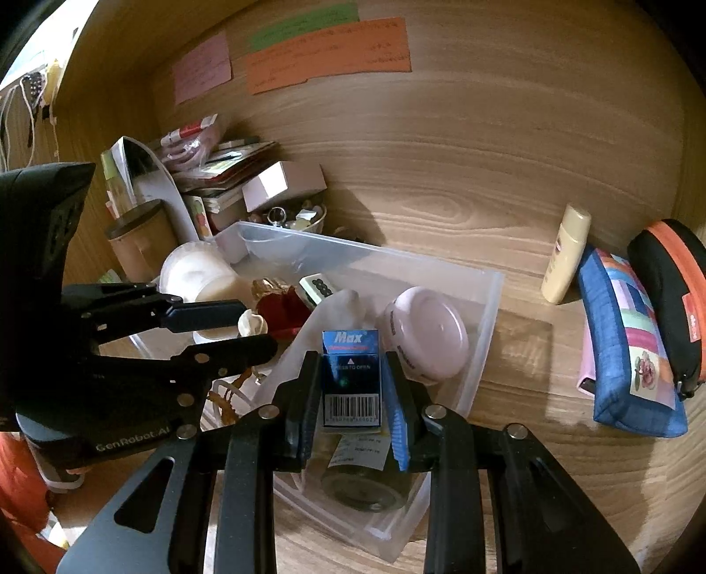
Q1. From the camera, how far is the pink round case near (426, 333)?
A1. 152 millimeters

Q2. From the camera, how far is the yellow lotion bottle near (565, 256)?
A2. 194 millimeters

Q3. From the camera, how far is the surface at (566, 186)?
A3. 191 millimeters

